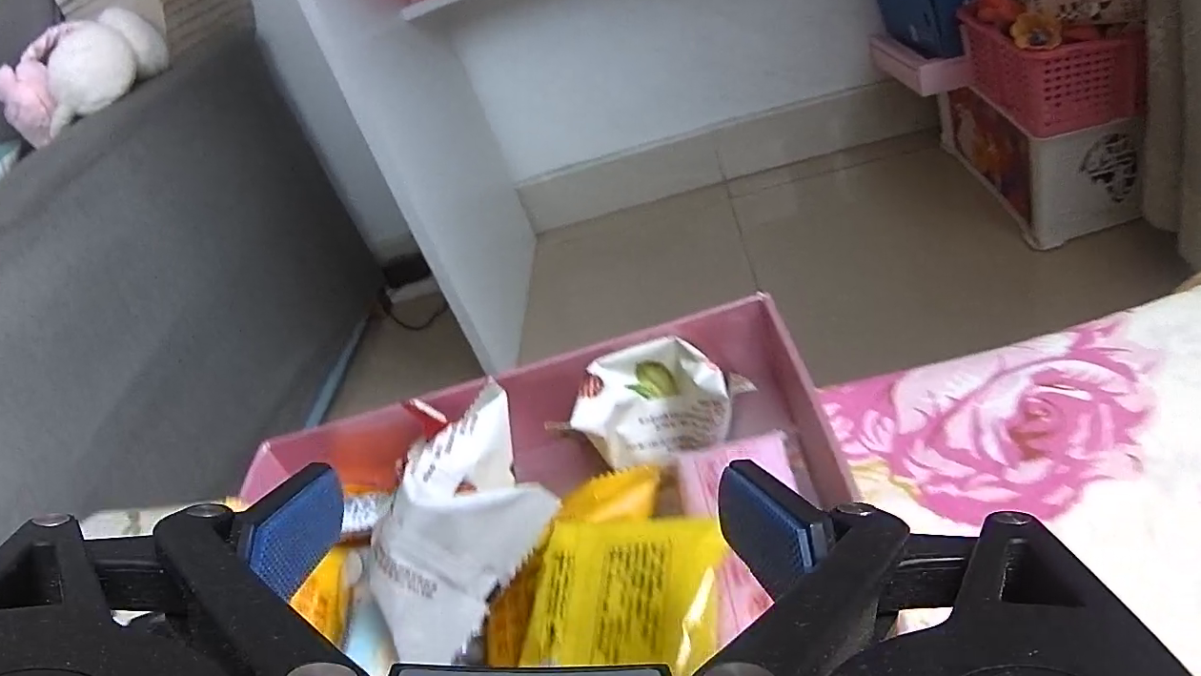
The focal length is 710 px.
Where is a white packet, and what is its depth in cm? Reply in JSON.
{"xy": [451, 559], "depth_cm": 19.7}
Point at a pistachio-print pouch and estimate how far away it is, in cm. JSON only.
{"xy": [656, 401], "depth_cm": 26.1}
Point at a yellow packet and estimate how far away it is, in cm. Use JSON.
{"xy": [618, 587], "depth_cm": 17.9}
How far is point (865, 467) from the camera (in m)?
0.25
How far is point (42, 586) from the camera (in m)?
0.07
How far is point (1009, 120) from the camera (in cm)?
69.8
